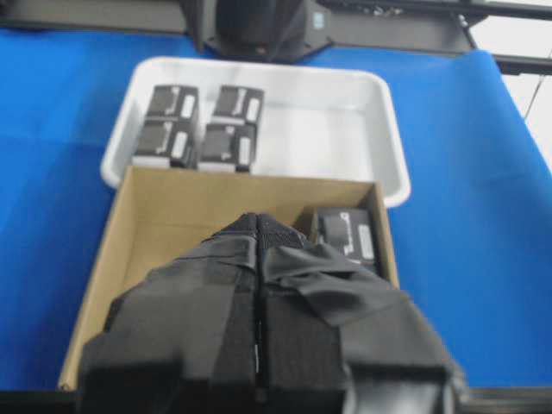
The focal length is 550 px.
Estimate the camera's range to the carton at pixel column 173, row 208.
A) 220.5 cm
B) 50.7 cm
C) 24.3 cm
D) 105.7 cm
B
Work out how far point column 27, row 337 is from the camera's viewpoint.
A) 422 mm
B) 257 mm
A
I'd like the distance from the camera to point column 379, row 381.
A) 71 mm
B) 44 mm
A
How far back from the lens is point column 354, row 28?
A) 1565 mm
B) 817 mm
B
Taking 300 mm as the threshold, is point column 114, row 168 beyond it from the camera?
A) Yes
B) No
A
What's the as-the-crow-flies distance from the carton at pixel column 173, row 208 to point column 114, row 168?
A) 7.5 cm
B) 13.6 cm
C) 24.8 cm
A
